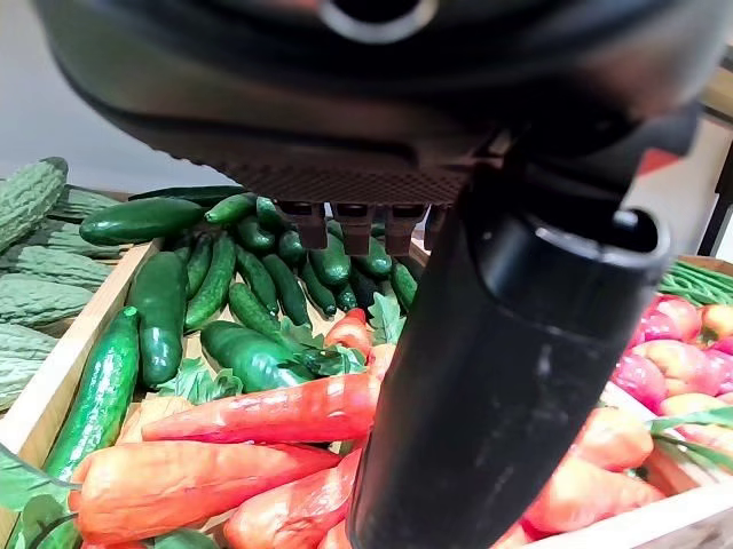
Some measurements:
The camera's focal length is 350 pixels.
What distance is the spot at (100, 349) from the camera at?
0.238 m.
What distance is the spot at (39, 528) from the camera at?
0.124 m.
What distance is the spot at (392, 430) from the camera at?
0.069 m.
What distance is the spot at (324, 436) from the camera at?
0.204 m.
